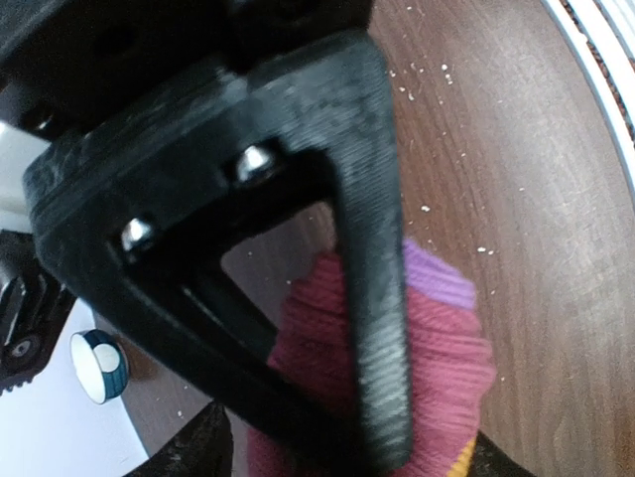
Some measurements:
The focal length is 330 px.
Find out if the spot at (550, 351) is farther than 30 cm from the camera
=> No
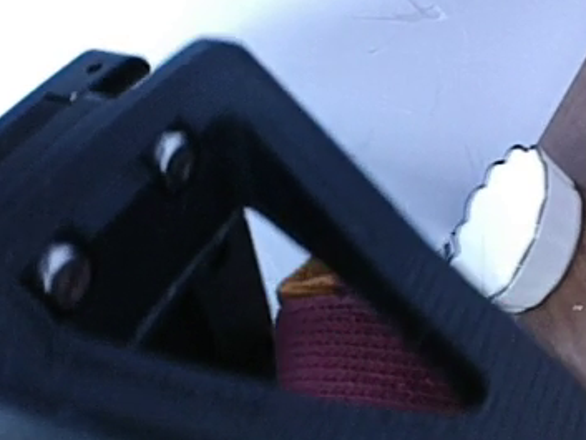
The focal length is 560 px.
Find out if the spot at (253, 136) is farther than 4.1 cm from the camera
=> Yes
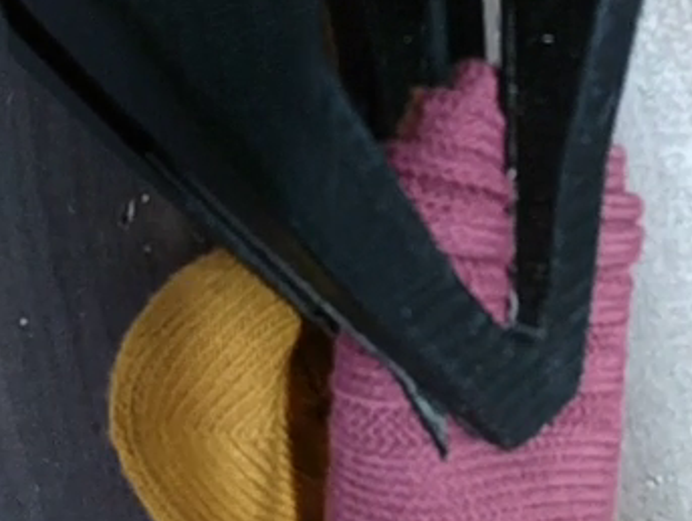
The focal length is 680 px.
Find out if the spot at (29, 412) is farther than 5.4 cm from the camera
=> Yes
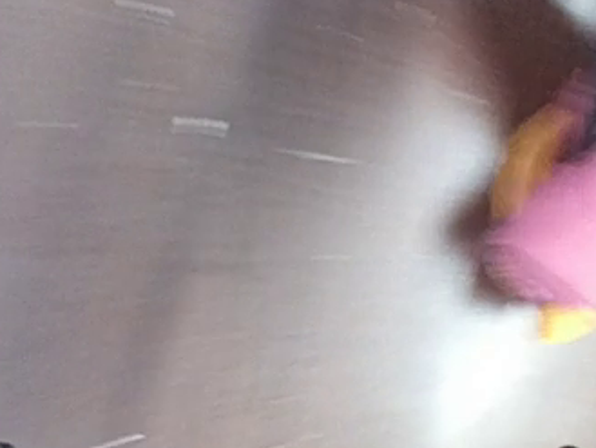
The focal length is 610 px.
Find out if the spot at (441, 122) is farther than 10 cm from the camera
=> Yes
